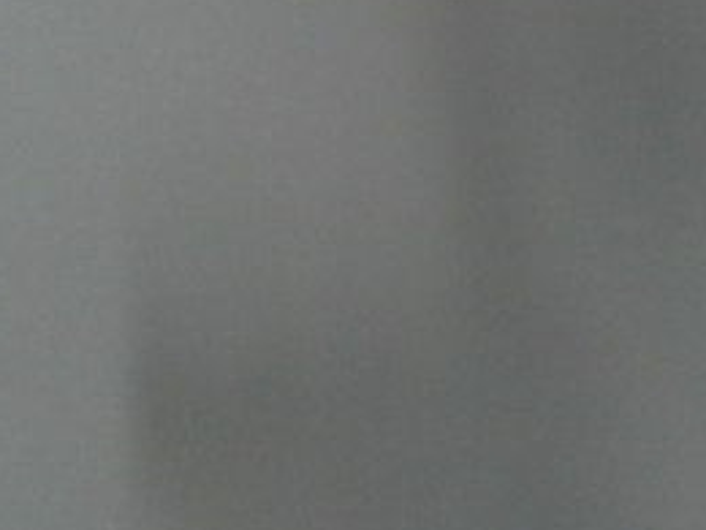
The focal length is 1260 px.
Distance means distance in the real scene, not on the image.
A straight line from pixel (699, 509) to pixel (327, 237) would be 0.10 meters long.
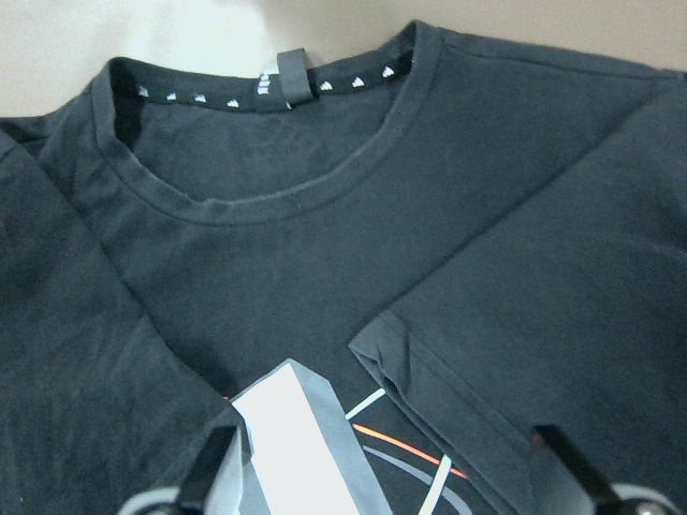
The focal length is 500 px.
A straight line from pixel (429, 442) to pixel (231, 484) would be 0.14 meters long.
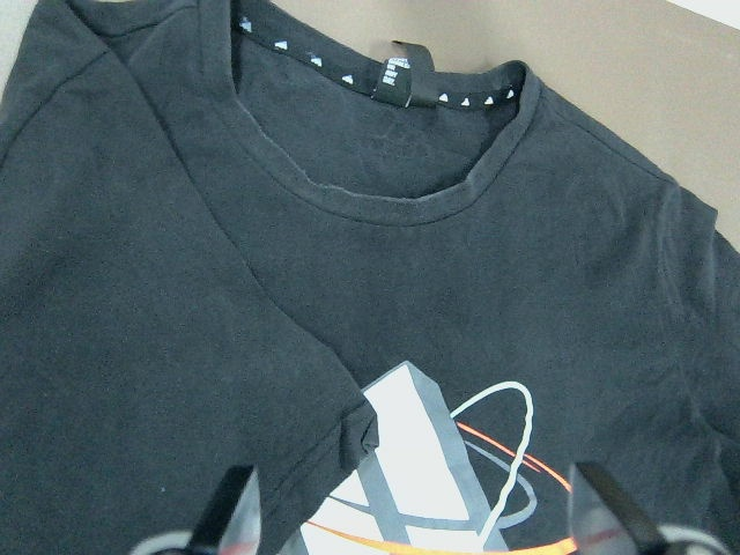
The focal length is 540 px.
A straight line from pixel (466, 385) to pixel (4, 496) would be 0.21 meters long.
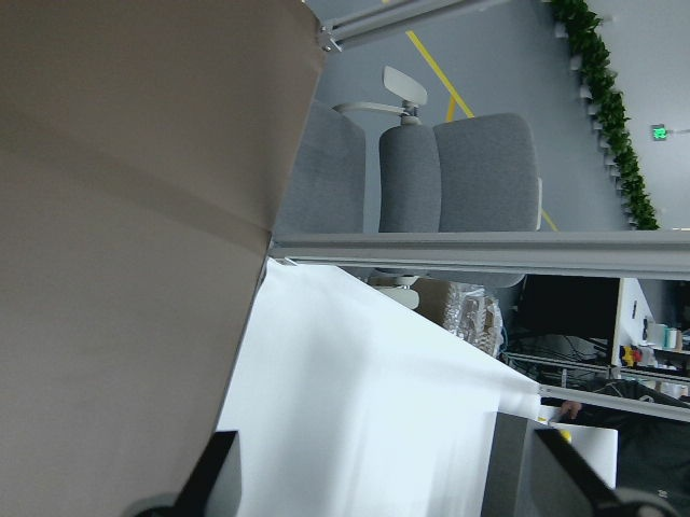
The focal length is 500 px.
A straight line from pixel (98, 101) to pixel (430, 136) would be 1.16 meters long.
